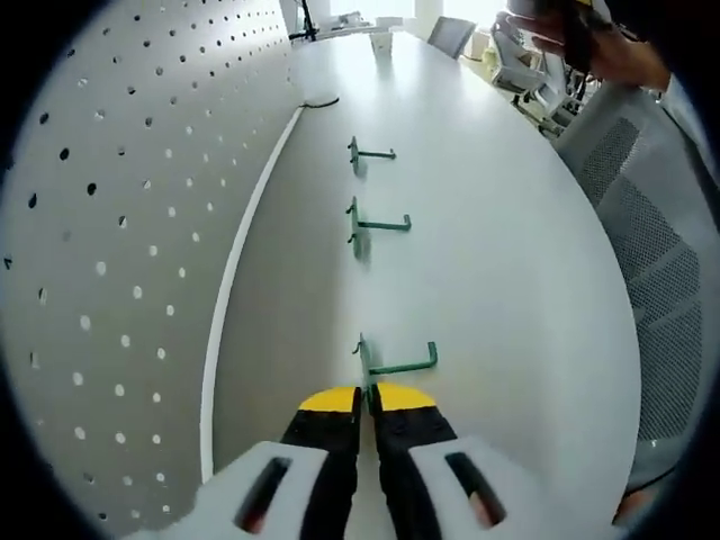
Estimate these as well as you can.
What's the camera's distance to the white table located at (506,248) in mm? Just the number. 151
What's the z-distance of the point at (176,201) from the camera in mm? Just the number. 104
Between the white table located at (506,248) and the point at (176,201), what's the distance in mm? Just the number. 223
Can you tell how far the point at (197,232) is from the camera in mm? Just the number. 127
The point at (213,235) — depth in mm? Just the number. 144
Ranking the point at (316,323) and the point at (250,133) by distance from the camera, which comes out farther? point at (250,133)
